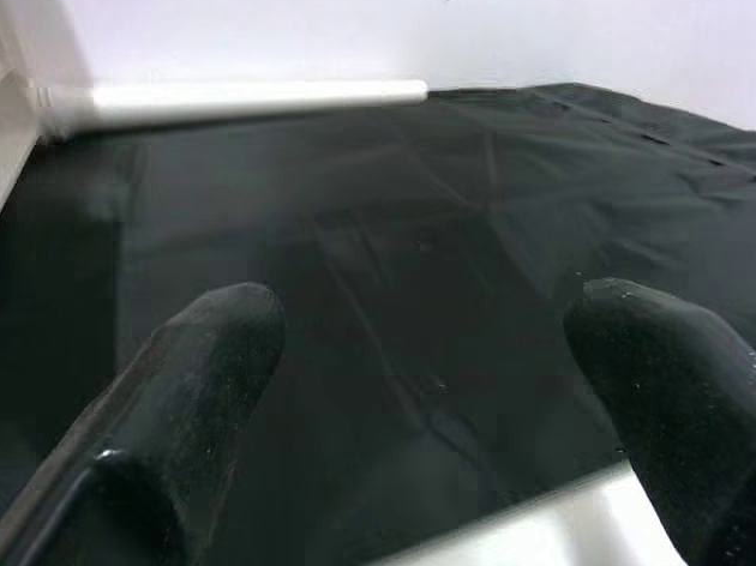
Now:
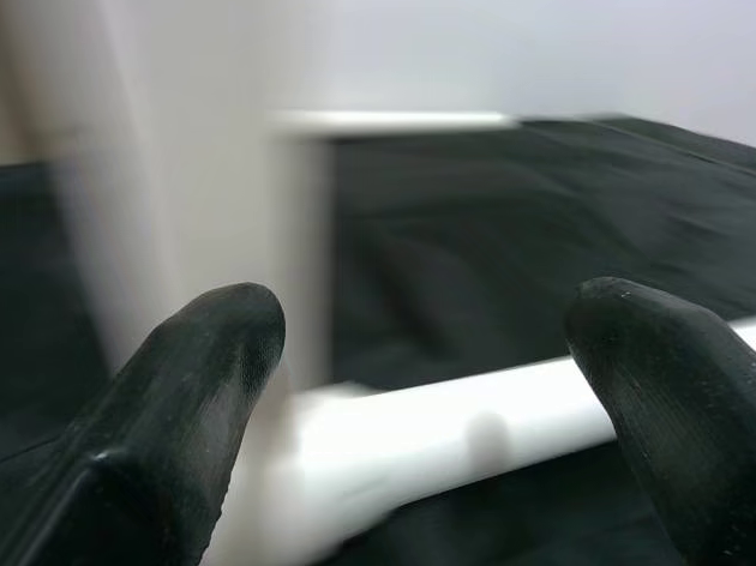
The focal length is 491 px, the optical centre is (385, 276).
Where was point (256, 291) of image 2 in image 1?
on the gripper
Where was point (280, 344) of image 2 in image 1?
on the gripper
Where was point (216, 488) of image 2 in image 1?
on the gripper
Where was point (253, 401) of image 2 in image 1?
on the gripper
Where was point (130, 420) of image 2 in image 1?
on the gripper
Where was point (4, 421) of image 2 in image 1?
out of view
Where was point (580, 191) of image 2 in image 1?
[479, 196]
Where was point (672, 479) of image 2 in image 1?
on the gripper
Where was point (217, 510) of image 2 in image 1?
on the gripper
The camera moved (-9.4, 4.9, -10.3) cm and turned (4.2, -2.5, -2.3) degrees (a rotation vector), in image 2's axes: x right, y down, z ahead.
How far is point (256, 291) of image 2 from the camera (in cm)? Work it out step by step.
Match in image 1: it moves with the camera, so can't triangulate
Depth by eye ≈ 9.1 cm
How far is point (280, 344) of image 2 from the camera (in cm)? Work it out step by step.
Match in image 1: it moves with the camera, so can't triangulate
Depth by eye ≈ 9.8 cm
